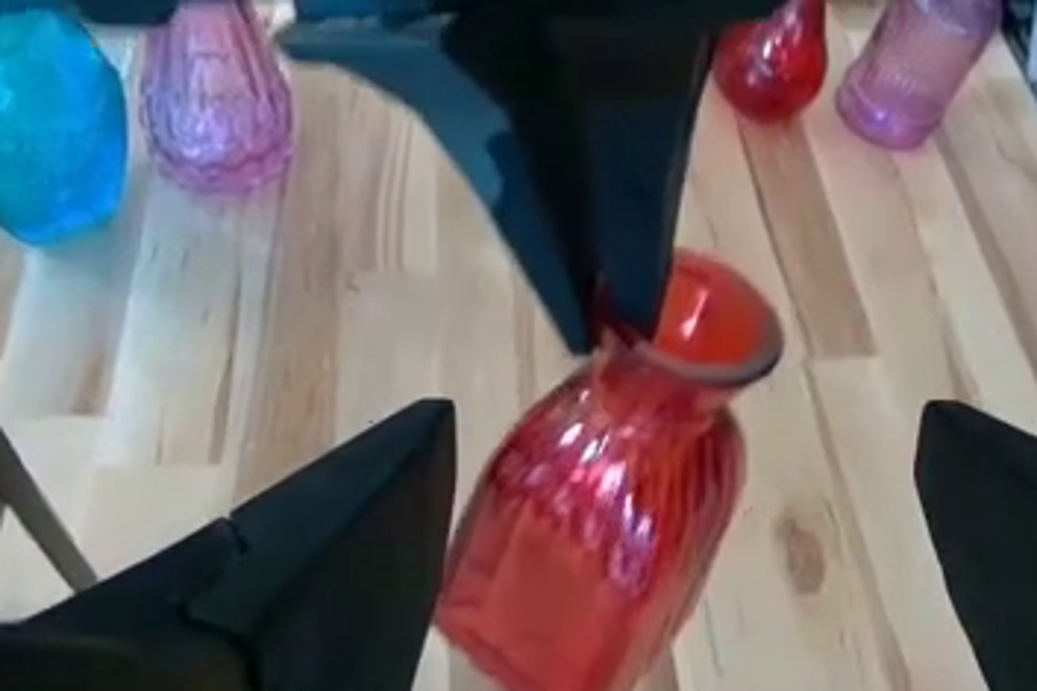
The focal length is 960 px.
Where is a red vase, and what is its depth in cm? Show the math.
Location: (597, 516)
Edge pixels: (527, 414), (713, 554)
Size in the image = sqrt((713 - 527)^2 + (554 - 414)^2) = 233 px
Real size: about 4.8 cm
Depth = focal length * real size / size in the image = 960 * 4.8 / 233 = 19.8 cm
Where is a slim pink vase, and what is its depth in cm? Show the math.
Location: (218, 98)
Edge pixels: (142, 95), (292, 95)
Size in the image = 292 - 142 = 150 px
Real size: about 6.5 cm
Depth = focal length * real size / size in the image = 960 * 6.5 / 150 = 41.6 cm
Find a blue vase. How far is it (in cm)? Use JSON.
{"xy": [10, 77], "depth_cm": 35.1}
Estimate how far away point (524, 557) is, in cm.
20.0
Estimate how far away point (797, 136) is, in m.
0.571
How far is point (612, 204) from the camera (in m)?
0.155
